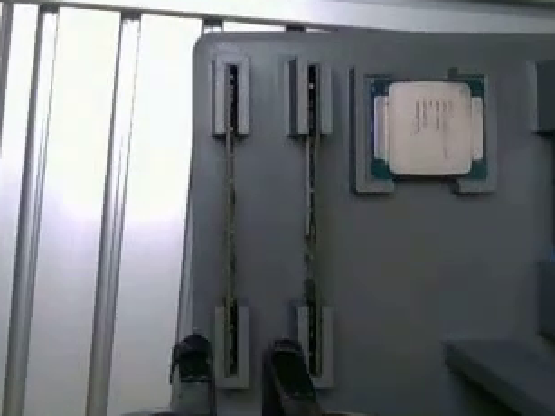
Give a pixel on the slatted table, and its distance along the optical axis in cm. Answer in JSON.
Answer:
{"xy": [15, 203], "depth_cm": 32.1}

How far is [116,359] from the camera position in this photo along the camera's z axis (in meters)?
0.332

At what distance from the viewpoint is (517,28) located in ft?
1.163

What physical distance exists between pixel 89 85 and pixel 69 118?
0.018m

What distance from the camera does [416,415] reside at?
1.118 ft

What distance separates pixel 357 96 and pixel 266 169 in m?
0.052

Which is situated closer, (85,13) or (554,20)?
(85,13)

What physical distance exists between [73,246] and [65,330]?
0.128ft

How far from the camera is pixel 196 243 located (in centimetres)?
32.6

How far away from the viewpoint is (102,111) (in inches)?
12.82

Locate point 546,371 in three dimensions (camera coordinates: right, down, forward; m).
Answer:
(0.102, 0.062, 0.294)

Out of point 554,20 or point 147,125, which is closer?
point 147,125

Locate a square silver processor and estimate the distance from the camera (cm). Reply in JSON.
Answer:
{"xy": [429, 131], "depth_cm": 32.5}

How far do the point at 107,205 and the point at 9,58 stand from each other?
8.3 cm

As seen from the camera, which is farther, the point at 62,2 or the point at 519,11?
the point at 519,11

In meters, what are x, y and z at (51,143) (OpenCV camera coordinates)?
(-0.106, -0.030, 0.322)

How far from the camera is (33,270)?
325 millimetres

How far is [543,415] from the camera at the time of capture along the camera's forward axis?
0.257 m

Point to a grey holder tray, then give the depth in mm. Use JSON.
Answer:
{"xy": [395, 275], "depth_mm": 338}

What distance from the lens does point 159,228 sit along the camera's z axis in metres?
0.331
